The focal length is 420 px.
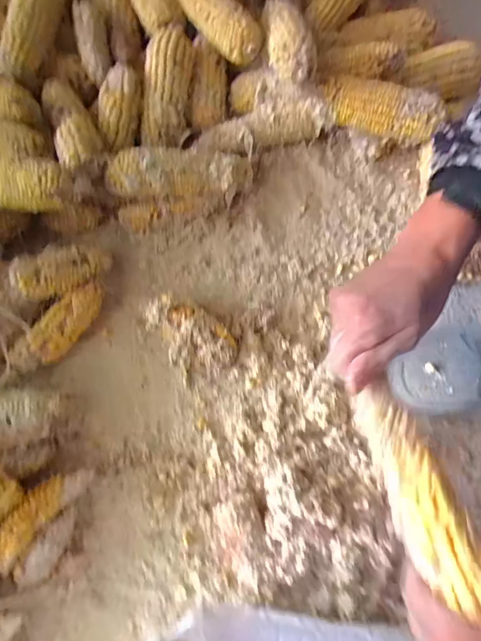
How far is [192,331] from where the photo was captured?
446mm

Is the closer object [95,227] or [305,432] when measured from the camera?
[305,432]

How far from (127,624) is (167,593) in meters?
0.042

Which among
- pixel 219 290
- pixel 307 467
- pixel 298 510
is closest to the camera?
pixel 298 510

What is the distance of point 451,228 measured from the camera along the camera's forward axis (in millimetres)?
297

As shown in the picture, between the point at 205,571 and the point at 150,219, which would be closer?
the point at 205,571

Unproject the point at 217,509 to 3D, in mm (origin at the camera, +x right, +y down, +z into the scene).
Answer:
(-22, 183, 401)

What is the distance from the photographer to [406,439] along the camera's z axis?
0.286 meters

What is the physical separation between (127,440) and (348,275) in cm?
32.0

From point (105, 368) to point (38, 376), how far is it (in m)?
0.069

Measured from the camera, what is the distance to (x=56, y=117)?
1.640 ft

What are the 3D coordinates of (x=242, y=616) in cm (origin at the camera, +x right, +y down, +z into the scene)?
(0.2, 25.7, 35.9)

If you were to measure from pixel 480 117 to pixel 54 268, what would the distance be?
15.93 inches

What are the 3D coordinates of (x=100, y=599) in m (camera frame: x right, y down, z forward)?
(-0.129, 0.258, 0.385)

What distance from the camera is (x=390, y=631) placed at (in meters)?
0.338

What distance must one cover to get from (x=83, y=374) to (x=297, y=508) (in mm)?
269

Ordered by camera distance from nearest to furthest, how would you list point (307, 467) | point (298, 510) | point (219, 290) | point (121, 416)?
point (298, 510) < point (307, 467) < point (121, 416) < point (219, 290)

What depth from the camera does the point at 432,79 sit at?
1.840ft

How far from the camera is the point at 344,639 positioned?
0.334m

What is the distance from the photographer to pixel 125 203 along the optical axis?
50.7 centimetres

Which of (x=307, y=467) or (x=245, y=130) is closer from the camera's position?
(x=307, y=467)

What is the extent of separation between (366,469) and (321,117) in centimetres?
42.0

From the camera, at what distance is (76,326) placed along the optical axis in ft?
1.492
